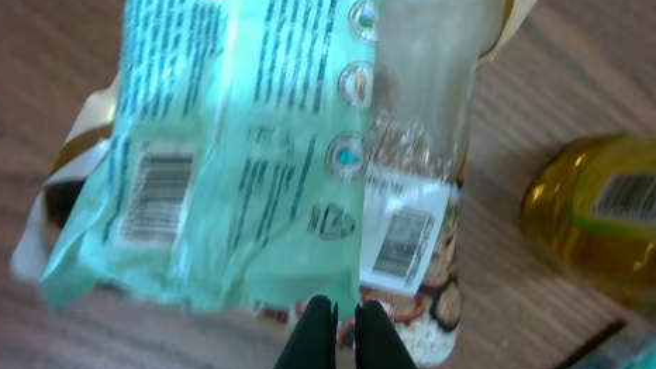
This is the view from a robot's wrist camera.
Which lies at the greater depth: the white barcode sticker located at (401, 242) or the spot at (593, 73)?
[a] the spot at (593, 73)
[b] the white barcode sticker located at (401, 242)
[a]
Determine whether the yellow bottle located at (645, 242) is located at a distance greater than 0.062 m from the camera.
[a] No
[b] Yes
[b]
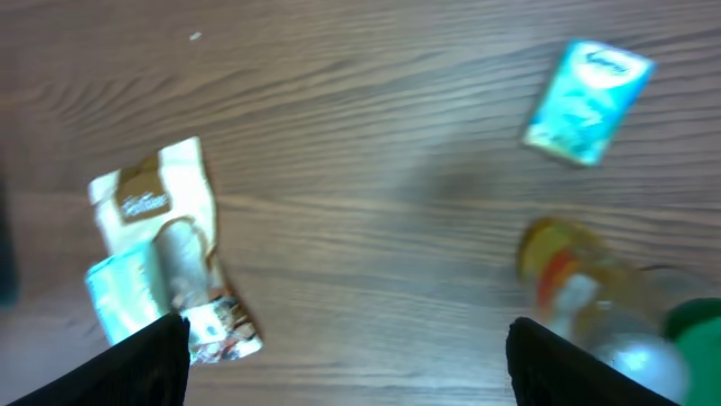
Which lies at the greater depth: the small teal packet located at (586, 103) or the spot at (199, 177)?
[a] the spot at (199, 177)
[b] the small teal packet located at (586, 103)
[a]
Determine whether the spot at (265, 67) is located at a distance greater than 0.5 m from the camera.
[a] Yes
[b] No
[b]
